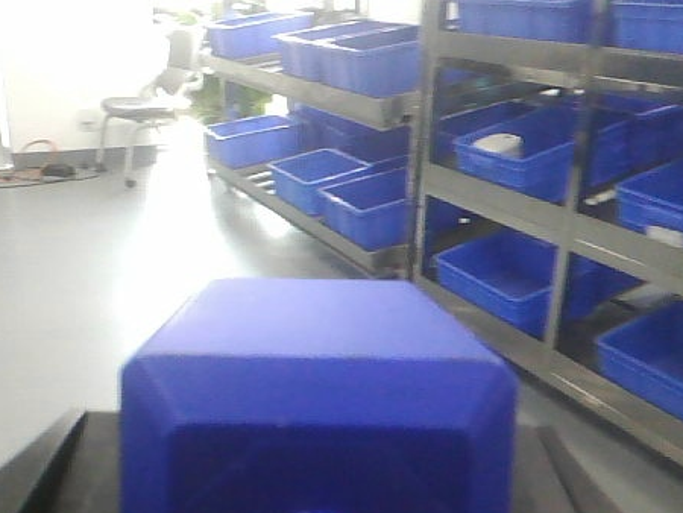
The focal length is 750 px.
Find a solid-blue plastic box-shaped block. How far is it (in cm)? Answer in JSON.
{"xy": [317, 424], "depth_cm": 7.3}
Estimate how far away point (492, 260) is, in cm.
239.0
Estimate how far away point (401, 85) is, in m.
2.468
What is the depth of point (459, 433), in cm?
7.2
